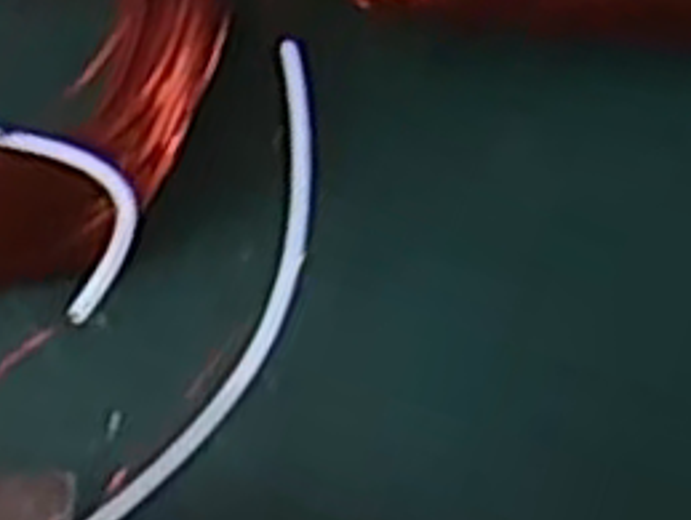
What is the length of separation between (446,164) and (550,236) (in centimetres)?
2.6

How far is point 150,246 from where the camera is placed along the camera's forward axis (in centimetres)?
33.4

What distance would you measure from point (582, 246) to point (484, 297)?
22 mm

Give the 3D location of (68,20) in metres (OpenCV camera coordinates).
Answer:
(-0.061, -0.053, 0.367)

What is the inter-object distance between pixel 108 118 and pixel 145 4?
27mm

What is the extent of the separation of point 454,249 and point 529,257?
0.050 ft

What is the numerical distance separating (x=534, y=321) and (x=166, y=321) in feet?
0.237

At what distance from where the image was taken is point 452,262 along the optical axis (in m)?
0.331

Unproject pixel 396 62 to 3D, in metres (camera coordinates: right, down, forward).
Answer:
(0.010, -0.041, 0.342)

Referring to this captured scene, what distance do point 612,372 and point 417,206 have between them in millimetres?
50

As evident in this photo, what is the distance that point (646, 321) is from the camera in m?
0.326

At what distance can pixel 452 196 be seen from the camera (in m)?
0.334

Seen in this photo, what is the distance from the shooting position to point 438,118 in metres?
0.339

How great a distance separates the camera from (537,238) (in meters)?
0.333

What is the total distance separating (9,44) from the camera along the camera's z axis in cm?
36.6

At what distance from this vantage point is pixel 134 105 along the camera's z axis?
0.332 metres

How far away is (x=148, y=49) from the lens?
0.336 metres

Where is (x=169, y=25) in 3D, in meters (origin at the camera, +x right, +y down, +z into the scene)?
(-0.036, -0.048, 0.339)
